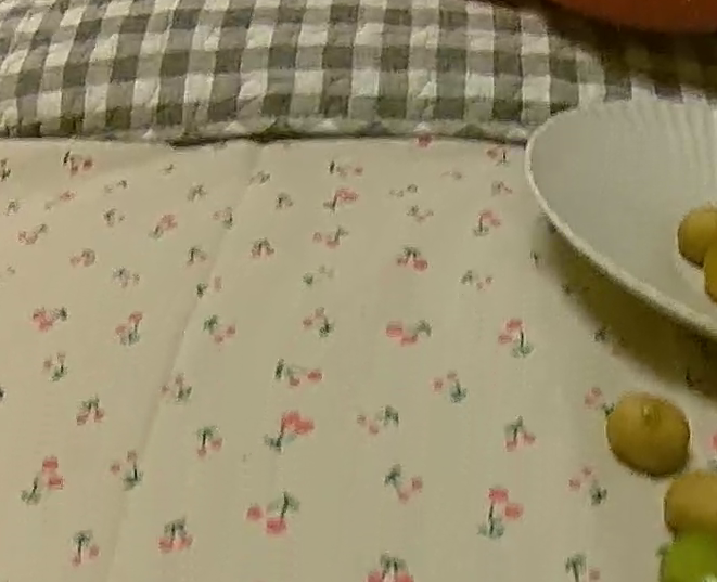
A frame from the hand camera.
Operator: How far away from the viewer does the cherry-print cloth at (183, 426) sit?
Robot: Maybe 0.268 meters.
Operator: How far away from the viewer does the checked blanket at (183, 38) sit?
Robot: Maybe 0.436 meters.
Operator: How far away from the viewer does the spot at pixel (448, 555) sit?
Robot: Maybe 0.223 meters.
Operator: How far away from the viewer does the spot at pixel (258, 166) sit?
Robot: Maybe 0.414 meters.
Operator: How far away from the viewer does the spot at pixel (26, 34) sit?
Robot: Maybe 0.450 meters.
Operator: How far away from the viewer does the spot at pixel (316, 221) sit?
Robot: Maybe 0.374 meters.
